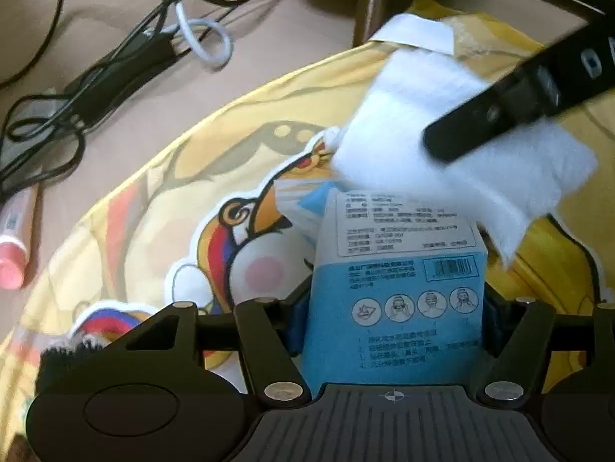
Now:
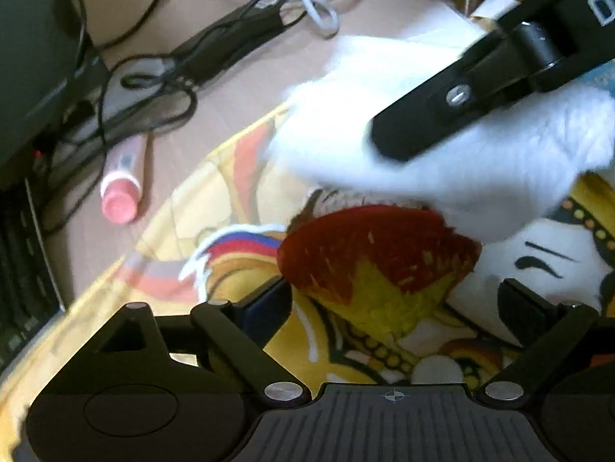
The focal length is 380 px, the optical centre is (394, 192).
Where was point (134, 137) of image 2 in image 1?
[24, 191]
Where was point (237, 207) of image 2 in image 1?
[107, 280]
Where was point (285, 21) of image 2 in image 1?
[179, 50]
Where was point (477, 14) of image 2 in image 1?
[377, 37]
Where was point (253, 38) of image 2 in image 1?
[143, 71]
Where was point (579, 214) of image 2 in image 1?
hidden
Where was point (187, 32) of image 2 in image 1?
[79, 67]
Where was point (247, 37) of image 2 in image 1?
[136, 71]
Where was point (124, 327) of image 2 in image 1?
on the gripper
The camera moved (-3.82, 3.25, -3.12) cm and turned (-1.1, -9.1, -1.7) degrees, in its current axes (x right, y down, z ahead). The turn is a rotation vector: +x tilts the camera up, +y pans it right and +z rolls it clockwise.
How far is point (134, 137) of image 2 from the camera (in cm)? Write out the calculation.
Same point in image 1: (24, 191)
Lens distortion: too large to triangulate
Estimated depth ~ 25.8 cm
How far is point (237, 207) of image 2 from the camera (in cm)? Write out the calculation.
Same point in image 1: (107, 280)
Lens distortion: too large to triangulate
Estimated depth ~ 22.0 cm
